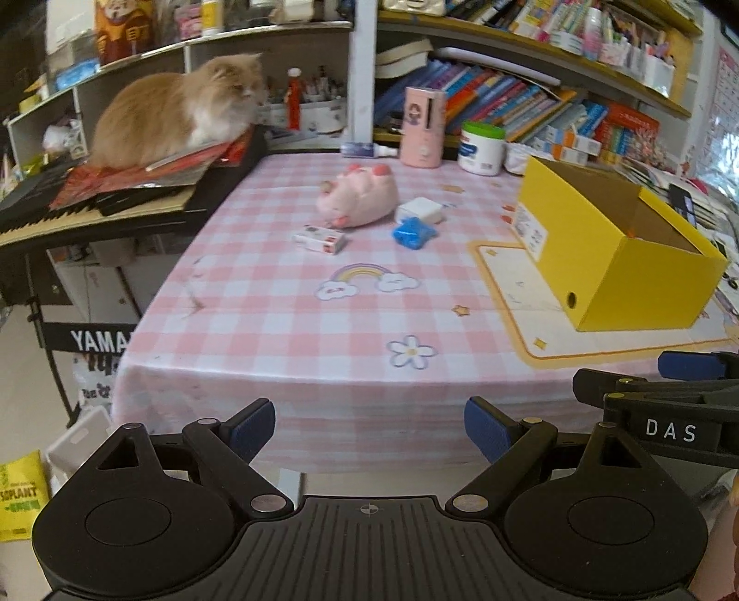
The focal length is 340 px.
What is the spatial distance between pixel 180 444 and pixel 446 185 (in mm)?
593

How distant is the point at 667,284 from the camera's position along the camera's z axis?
10.65 inches

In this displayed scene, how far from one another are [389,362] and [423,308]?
0.077m

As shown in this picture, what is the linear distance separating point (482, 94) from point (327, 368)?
752mm

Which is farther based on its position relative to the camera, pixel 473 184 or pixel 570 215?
pixel 473 184

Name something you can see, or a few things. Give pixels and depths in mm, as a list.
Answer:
- small white rectangular block [420, 209]: 433 mm
- pink checked cloth [259, 324]: 303 mm
- pink plush pig toy [358, 201]: 402 mm
- crumpled blue soft packet [414, 232]: 396 mm

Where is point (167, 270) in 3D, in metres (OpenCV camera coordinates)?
(-0.663, -0.159, 0.976)

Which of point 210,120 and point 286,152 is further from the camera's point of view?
point 286,152

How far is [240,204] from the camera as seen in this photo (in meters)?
0.488

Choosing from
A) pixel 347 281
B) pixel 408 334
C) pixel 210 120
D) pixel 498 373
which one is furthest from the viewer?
pixel 210 120

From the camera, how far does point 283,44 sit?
716mm

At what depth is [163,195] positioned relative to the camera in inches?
19.13

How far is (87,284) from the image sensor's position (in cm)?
95.2

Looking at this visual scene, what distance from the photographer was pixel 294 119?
629 millimetres

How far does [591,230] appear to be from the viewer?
0.282 metres

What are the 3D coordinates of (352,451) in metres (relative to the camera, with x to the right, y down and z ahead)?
(-0.018, 0.124, 0.307)

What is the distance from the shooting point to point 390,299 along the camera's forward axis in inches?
13.25

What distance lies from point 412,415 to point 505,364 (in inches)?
3.62
